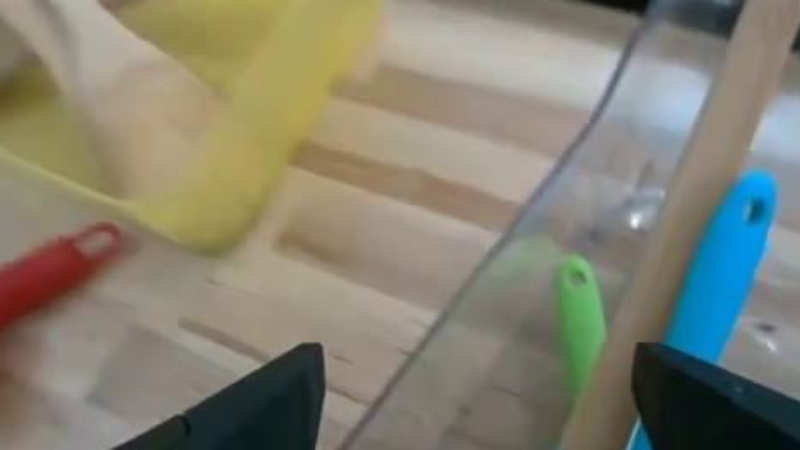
> Which of the image's two halves, left or right, should you print if you want the wooden handle located at (751, 84) in the print?
right
> If the wooden handle located at (751, 84) were shoved to the right across the picture, would it head toward the middle or the edge?
the edge
